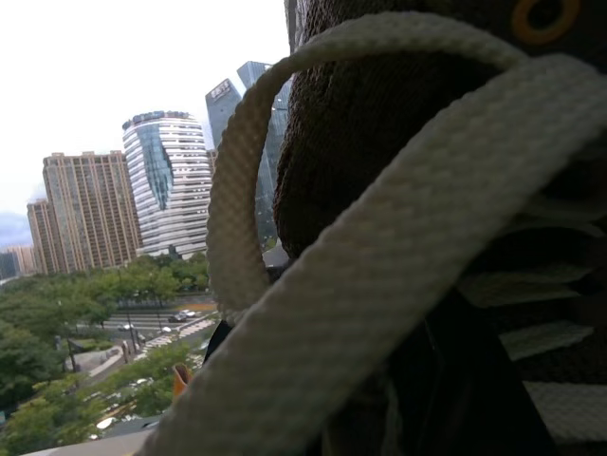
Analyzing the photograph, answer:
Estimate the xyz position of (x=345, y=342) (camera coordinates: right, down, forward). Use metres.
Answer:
(0.006, 0.017, 0.055)

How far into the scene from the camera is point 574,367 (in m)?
0.086

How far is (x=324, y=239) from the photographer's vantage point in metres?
0.057

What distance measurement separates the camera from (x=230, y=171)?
0.242 feet

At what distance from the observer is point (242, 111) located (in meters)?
0.076

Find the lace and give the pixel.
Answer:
(379, 248)

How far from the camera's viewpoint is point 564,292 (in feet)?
0.280

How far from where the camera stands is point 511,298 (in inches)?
3.46

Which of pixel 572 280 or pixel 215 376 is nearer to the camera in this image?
pixel 215 376

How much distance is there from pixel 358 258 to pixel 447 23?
0.045 meters

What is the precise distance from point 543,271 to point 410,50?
0.193ft

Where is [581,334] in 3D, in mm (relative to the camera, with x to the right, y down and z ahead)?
(64, 25, 86)

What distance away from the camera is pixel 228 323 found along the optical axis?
0.228 ft

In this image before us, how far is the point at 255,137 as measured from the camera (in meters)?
0.076

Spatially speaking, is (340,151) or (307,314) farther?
(340,151)

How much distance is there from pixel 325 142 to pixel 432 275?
0.116 ft
